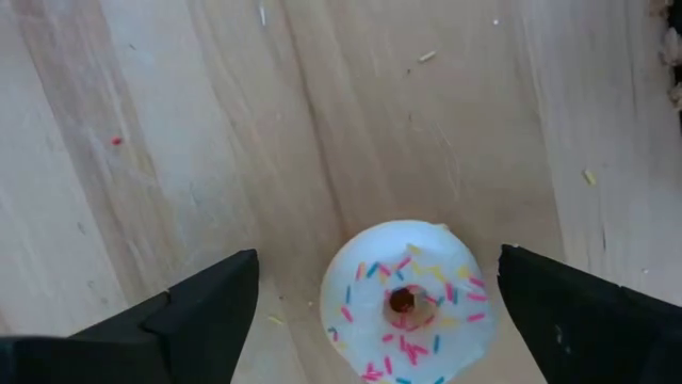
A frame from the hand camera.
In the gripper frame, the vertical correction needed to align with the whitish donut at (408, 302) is 0.006 meters down.
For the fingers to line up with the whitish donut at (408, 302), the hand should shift 0.008 meters to the right.
